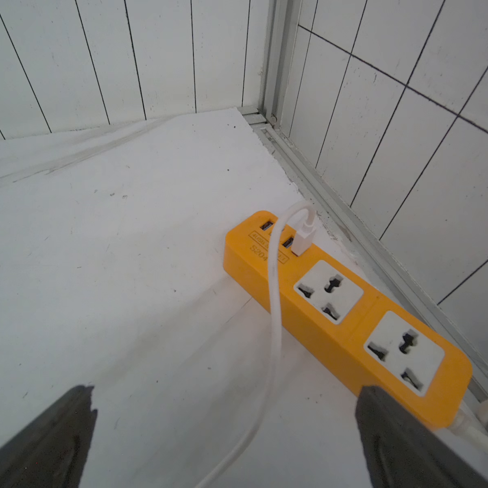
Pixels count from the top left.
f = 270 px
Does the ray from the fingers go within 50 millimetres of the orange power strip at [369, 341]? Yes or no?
no
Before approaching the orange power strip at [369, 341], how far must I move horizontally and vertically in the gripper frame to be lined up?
right 81 millimetres, then down 30 millimetres
